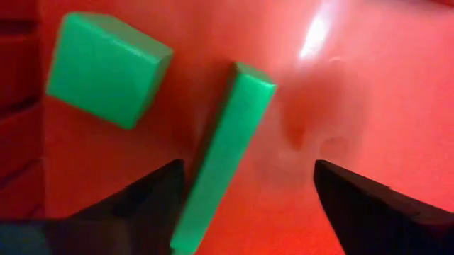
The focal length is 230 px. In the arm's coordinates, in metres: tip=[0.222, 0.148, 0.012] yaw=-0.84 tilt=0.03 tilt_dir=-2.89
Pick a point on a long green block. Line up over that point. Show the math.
Long green block: at (221, 159)
Where the gripper would land: (247, 151)
Error right in the picture ≈ -0.013 m
Error up in the picture ≈ 0.013 m (as if seen from straight overhead; perspective puts the point's pixel below the landing spot)
Picture right, in the arm's axes = (cos(yaw), sin(yaw)) = (cos(-0.84), sin(-0.84)) = (0.667, -0.745)
Picture up, in the arm's axes = (-sin(yaw), cos(yaw)) = (0.745, 0.667)
Move = error right × picture right + error up × picture up = -0.013 × (0.667, -0.745) + 0.013 × (0.745, 0.667) = (0.001, 0.018) m
New position = tip + move = (0.222, 0.148) + (0.001, 0.018) = (0.223, 0.166) m
Length of the move = √(0.001² + 0.018²) = 0.018 m
Lined up before moving (within 0.02 m)? 0.018 < 0.02, so yes
